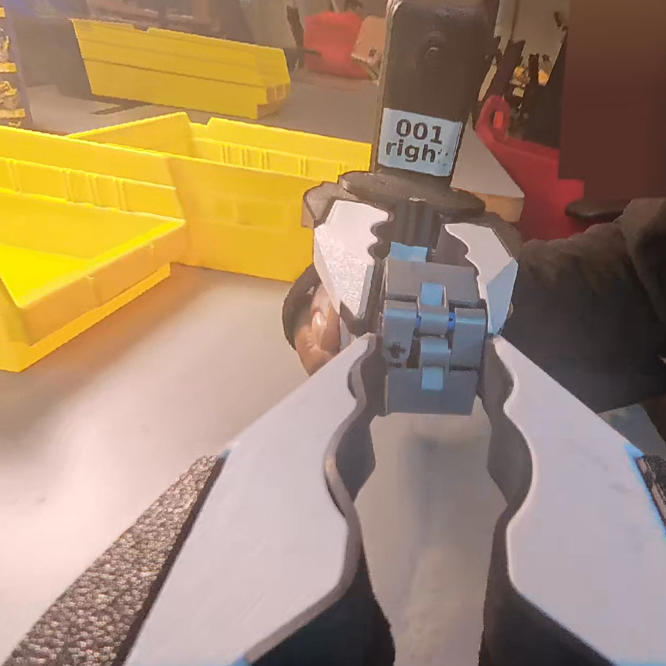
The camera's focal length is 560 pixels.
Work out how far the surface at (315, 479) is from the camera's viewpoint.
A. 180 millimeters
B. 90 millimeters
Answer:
B.
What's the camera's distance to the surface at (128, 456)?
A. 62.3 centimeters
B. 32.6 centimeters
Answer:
B.
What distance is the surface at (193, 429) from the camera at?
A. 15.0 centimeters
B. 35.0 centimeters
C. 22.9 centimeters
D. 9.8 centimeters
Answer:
B.
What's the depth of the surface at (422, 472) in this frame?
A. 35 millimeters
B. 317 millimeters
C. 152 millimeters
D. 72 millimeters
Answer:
B.
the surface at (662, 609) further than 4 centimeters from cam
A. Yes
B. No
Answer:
A.
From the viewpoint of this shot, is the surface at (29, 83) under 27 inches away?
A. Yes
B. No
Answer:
B.
